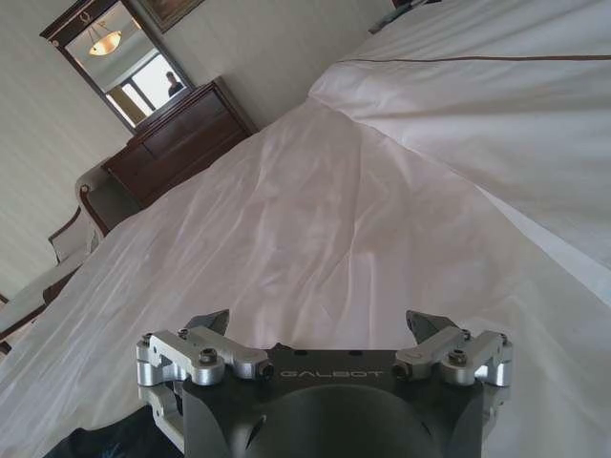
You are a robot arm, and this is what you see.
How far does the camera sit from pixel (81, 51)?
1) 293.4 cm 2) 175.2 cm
1
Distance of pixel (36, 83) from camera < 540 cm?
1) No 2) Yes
2
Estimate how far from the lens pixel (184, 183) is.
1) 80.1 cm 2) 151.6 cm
2
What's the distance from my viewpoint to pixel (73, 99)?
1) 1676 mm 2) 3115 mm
2
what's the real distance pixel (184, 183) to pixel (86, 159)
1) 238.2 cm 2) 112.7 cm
1
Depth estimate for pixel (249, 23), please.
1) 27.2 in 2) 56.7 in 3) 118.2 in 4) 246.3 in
3
